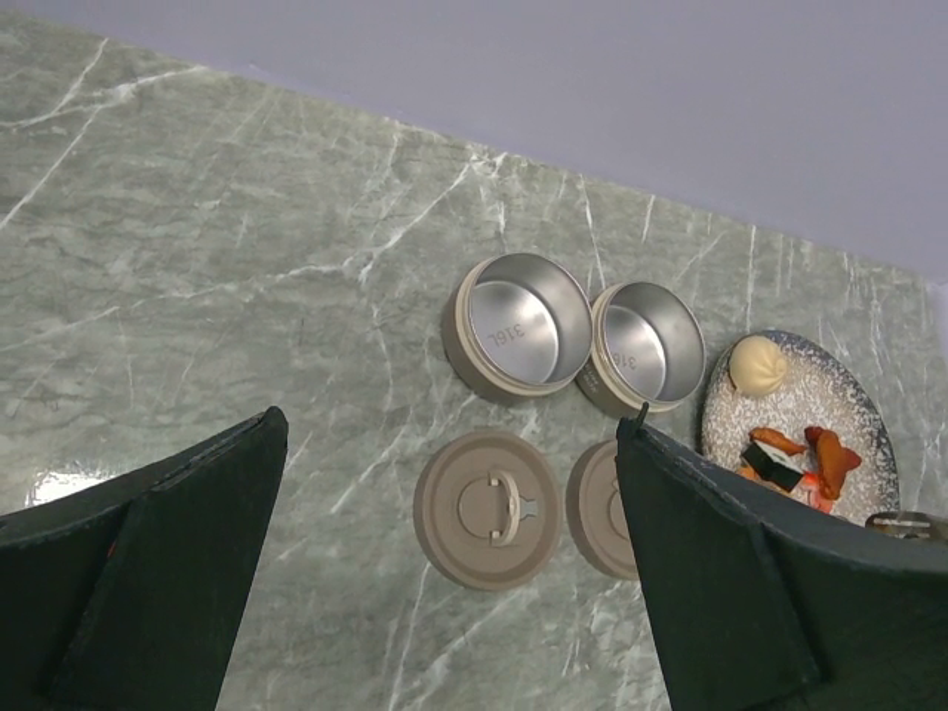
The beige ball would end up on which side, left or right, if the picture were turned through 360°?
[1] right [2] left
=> [1]
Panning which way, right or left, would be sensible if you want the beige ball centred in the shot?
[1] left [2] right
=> [2]
